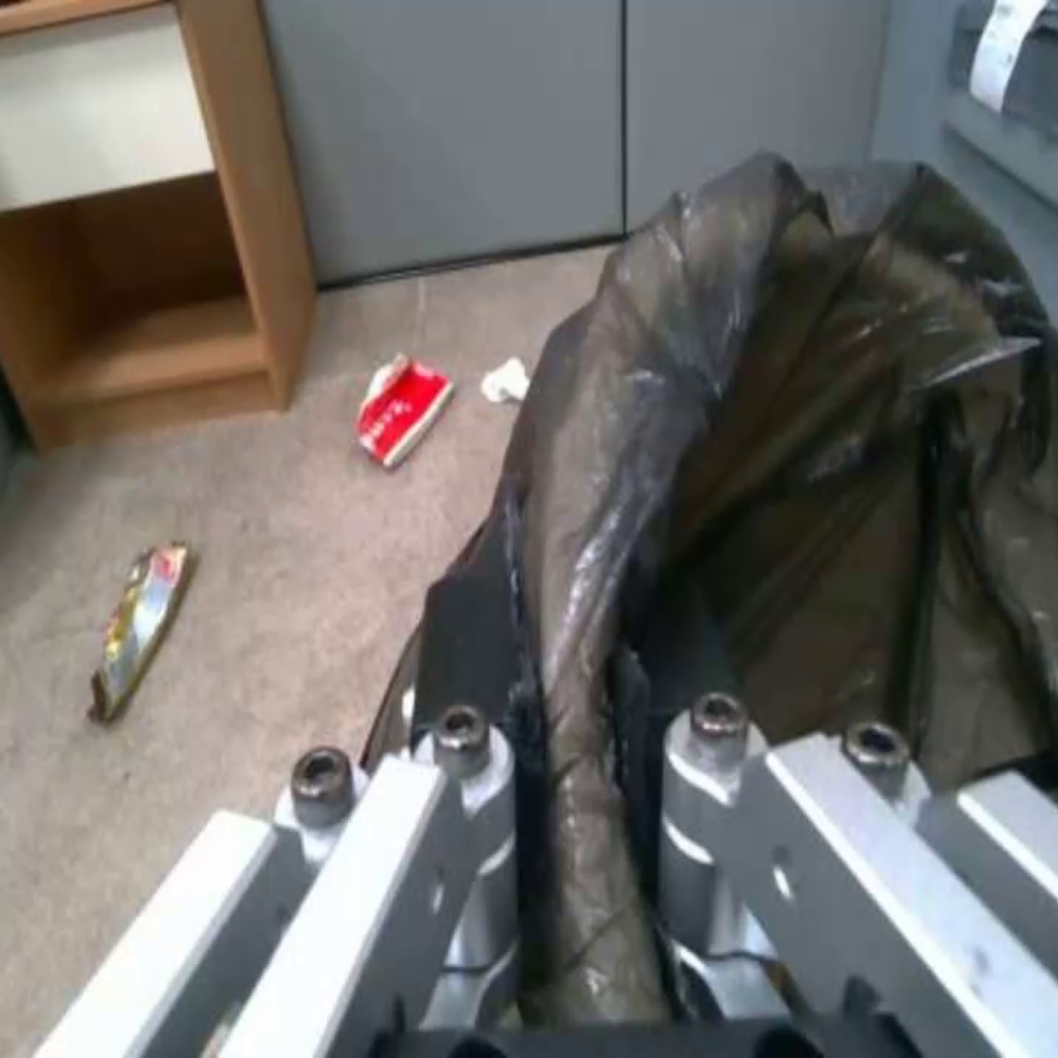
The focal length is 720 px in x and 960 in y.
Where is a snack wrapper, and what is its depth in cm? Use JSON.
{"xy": [138, 631], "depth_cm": 81.0}
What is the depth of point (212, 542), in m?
0.927
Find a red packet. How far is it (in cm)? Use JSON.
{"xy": [403, 407], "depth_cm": 100.9}
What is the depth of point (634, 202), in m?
1.287
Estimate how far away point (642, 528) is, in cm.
11.6
